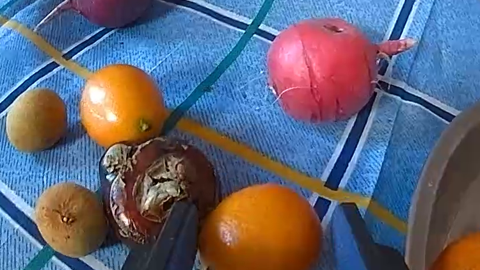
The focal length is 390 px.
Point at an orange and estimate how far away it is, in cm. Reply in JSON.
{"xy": [262, 235], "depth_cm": 10.6}
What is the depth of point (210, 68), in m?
0.207
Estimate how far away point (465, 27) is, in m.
0.204
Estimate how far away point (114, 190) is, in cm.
12.7
